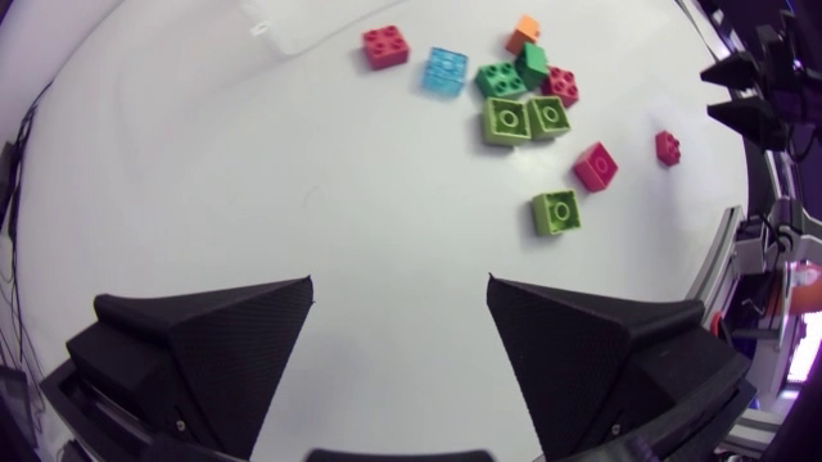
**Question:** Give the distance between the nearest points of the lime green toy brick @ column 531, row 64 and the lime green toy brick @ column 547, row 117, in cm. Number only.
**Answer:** 1.5

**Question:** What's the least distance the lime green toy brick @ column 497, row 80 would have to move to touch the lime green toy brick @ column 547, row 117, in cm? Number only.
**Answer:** 0.9

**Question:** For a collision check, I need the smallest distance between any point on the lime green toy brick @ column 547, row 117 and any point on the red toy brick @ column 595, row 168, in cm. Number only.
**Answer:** 2.4

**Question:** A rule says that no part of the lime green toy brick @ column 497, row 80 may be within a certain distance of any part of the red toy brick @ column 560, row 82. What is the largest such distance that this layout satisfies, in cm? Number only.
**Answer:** 2.9

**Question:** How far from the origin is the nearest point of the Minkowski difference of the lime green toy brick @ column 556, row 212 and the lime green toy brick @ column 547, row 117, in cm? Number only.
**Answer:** 4.6

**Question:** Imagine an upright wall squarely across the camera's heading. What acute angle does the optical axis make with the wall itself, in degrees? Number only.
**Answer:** 8

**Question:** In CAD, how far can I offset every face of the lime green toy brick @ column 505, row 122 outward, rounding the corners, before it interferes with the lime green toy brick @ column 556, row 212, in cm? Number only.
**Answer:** 4.2

